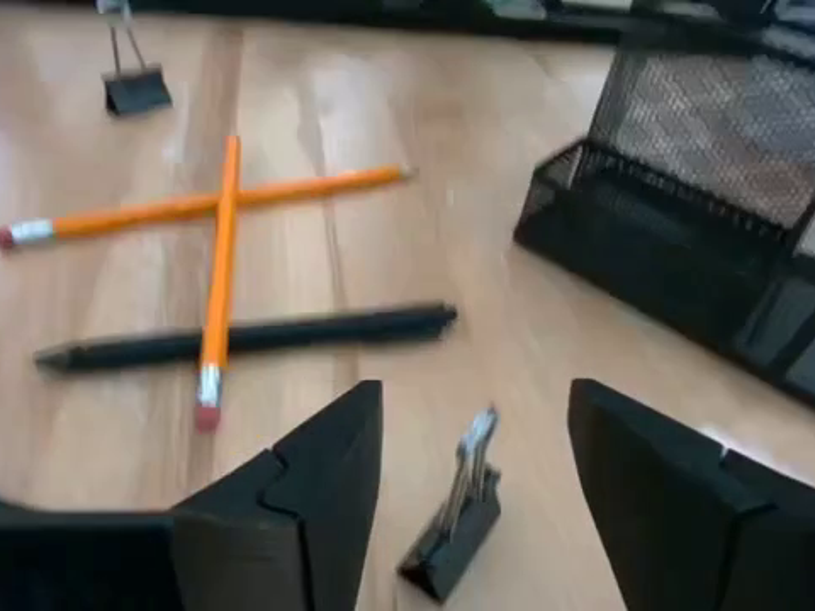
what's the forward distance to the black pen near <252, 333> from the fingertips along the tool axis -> roughly 8.1 centimetres
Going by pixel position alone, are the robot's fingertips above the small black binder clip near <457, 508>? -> yep
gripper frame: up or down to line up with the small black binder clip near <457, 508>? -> down
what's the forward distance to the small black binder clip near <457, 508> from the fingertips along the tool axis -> roughly 1.4 centimetres
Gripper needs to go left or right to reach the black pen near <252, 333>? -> left
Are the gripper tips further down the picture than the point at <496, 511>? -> nope
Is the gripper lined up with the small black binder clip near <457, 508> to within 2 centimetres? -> nope
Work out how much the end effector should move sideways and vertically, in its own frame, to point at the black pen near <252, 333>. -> left: 7.0 centimetres, down: 2.0 centimetres
